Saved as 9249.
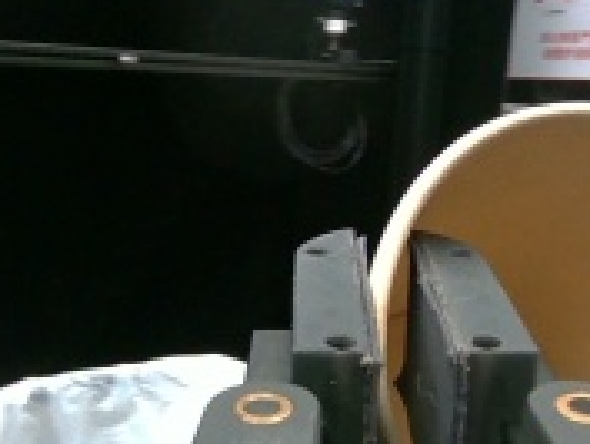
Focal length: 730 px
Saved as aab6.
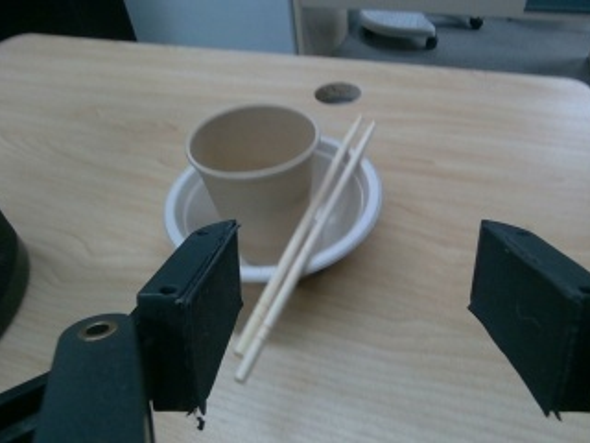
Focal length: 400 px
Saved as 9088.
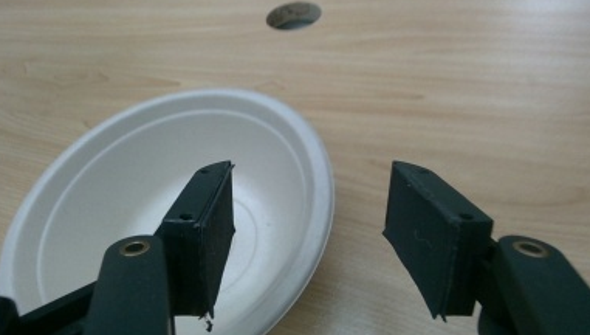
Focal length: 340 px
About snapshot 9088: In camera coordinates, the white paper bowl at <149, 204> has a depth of 0.2m.
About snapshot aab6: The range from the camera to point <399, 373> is 0.2m.
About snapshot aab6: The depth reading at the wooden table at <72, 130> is 0.4m.
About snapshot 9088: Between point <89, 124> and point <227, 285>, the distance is 0.2m.
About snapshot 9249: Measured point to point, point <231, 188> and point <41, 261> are 0.4m apart.
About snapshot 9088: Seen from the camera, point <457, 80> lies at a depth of 0.2m.
